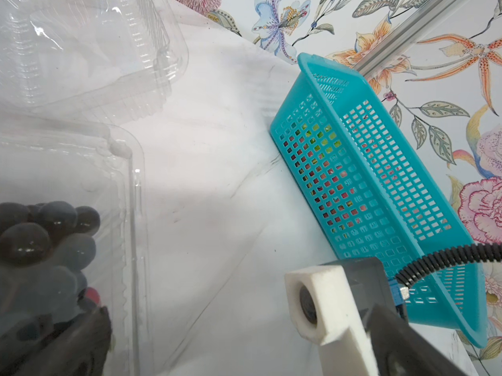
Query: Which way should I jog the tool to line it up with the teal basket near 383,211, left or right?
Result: Right!
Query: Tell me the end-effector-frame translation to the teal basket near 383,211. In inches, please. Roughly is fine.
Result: Go 6in right, 3in down and 7in forward.
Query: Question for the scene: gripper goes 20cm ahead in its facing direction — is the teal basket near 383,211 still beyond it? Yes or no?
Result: no
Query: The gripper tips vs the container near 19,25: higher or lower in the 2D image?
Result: In the 2D image, the gripper tips appear lower than the container near 19,25.
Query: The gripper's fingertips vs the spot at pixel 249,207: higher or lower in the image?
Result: In the image, the gripper's fingertips appear lower than the spot at pixel 249,207.
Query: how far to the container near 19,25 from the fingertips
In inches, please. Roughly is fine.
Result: That's about 11in.
